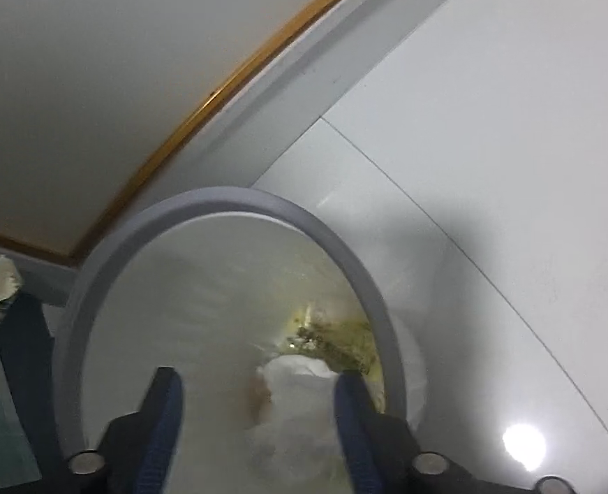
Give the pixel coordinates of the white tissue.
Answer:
(299, 386)

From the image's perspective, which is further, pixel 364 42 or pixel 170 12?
pixel 364 42

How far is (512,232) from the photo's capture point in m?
0.333

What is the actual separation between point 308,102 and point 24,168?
0.880 ft

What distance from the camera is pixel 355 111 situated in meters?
0.407

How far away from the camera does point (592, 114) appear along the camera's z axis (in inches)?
12.32

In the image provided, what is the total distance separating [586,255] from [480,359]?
126 millimetres

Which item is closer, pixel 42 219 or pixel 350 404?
pixel 350 404

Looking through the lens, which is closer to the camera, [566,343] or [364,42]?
[566,343]

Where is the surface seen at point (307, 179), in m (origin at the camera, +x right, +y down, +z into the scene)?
(0.004, -0.065, 0.415)

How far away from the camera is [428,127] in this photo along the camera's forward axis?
0.378 meters

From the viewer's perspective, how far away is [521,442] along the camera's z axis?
0.293m

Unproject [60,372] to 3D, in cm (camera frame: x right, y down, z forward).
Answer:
(-15.7, 8.1, 23.8)

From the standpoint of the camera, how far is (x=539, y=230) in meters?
0.323

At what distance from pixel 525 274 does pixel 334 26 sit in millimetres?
267

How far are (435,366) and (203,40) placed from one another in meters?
0.320

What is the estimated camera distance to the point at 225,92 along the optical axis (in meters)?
0.345

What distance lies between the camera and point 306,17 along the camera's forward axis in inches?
12.94
